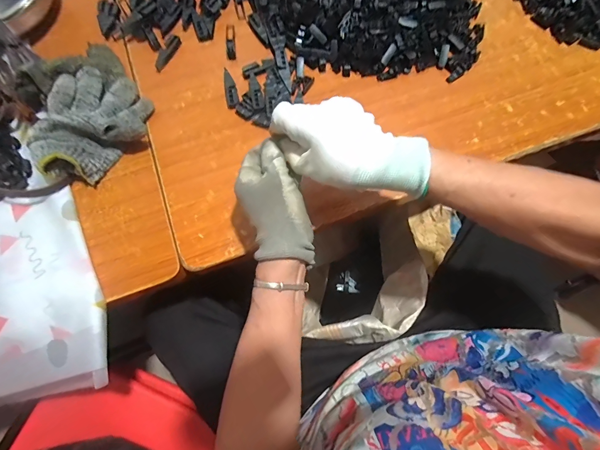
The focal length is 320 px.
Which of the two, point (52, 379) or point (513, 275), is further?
point (513, 275)

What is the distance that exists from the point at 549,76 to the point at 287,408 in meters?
0.563

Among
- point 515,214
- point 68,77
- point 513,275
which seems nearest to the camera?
point 515,214

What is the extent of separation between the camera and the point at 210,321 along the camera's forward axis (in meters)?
0.478

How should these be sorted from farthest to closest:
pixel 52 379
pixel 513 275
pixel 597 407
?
pixel 513 275 > pixel 52 379 > pixel 597 407

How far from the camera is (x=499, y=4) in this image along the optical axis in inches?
20.19

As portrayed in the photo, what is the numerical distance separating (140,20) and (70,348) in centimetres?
46.0

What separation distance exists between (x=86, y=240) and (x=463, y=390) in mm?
431

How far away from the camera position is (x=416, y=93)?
45.5cm

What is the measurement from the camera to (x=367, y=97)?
46.7 centimetres

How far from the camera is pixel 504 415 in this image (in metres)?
0.224

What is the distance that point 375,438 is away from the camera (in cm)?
24.5

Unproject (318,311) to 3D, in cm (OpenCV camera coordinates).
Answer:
(4.6, 21.2, 77.1)

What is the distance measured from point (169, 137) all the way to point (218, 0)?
0.242 m

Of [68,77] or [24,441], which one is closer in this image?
[68,77]

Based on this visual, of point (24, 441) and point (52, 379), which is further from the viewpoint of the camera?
point (24, 441)

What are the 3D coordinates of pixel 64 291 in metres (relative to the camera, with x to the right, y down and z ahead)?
(-0.269, 0.076, 0.360)

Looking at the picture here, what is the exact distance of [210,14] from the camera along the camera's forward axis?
49.3 cm

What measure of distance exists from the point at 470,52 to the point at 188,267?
0.508 m

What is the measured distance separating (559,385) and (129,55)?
0.632m

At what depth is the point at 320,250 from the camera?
0.742 meters

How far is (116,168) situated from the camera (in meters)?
0.421

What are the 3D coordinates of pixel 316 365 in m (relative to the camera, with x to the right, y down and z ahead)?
(0.023, 0.200, 0.448)
